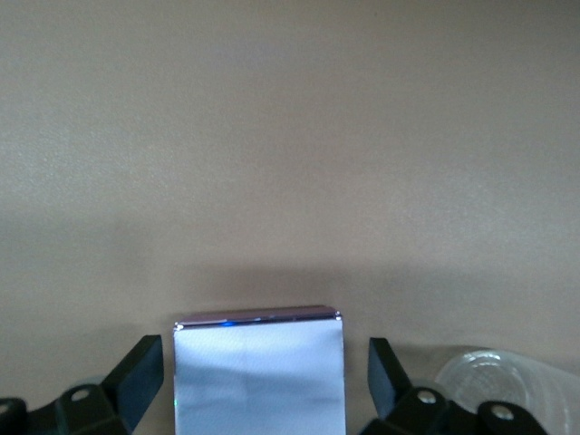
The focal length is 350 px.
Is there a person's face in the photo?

No

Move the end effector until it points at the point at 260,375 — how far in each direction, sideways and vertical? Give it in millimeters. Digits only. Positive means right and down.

-3, 7

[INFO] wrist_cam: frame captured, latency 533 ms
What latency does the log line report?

The log line reports a latency of 533 ms.

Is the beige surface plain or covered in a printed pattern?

Plain

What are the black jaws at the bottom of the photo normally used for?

Gripping objects

